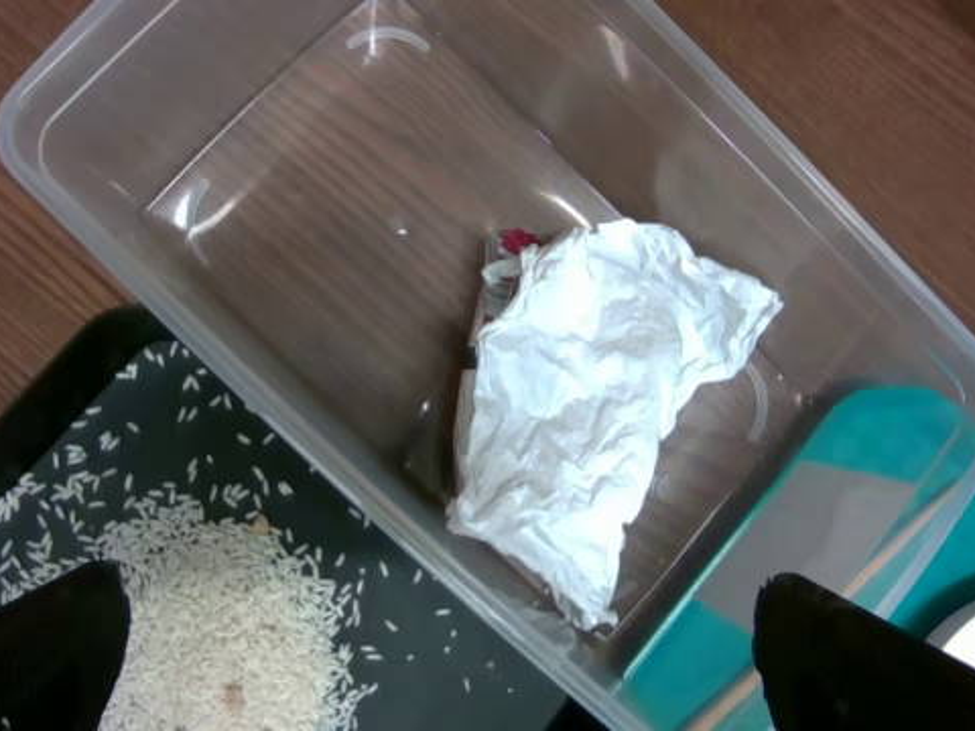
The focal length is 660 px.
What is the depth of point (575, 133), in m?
0.305
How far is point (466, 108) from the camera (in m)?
0.313
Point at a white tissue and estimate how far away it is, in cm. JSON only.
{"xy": [630, 323], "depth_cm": 27.6}
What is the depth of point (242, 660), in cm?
27.9
